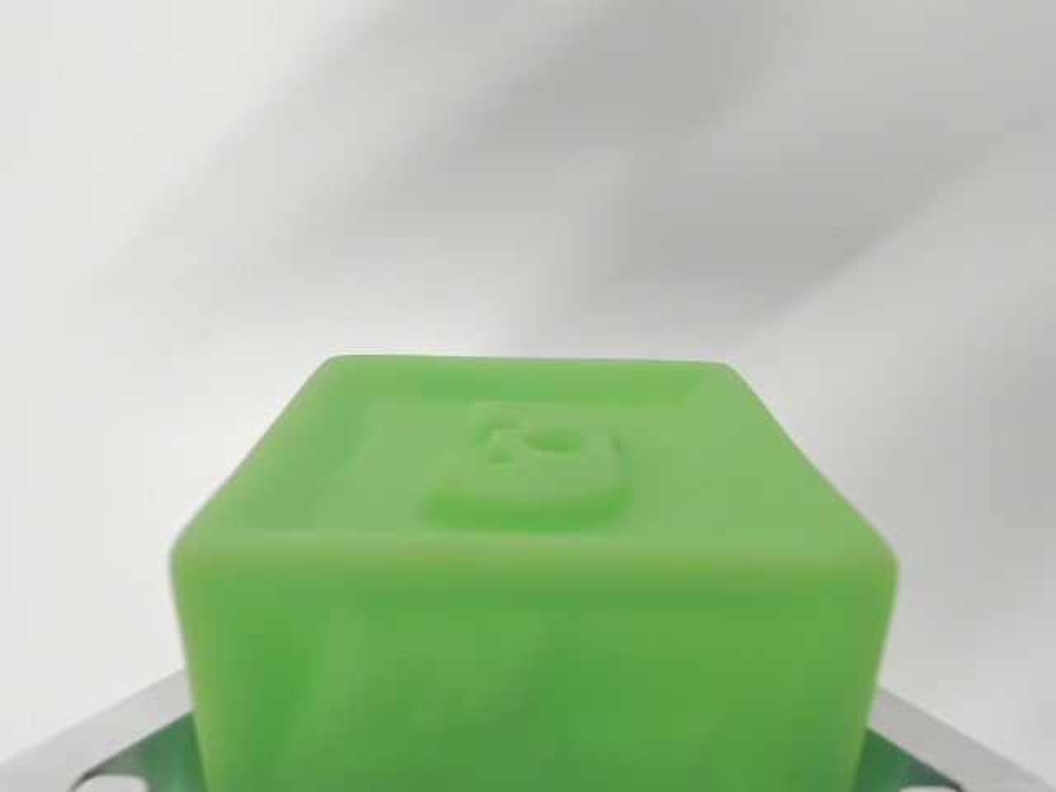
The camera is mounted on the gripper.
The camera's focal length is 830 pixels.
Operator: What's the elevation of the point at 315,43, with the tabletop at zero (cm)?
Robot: It's 0.0 centimetres up.
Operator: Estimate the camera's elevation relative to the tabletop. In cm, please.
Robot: It's 22.3 centimetres up.
